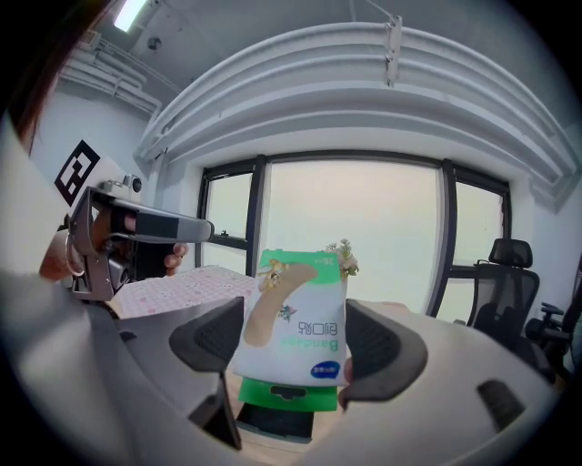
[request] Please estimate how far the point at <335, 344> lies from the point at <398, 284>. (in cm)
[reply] ~125.6 cm
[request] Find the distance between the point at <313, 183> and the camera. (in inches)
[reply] ~46.9 in
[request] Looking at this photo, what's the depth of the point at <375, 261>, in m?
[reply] ~1.007 m
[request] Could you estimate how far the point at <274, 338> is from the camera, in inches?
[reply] ~3.0 in
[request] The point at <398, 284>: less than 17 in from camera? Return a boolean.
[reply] false
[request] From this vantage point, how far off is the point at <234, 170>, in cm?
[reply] ~142.9 cm
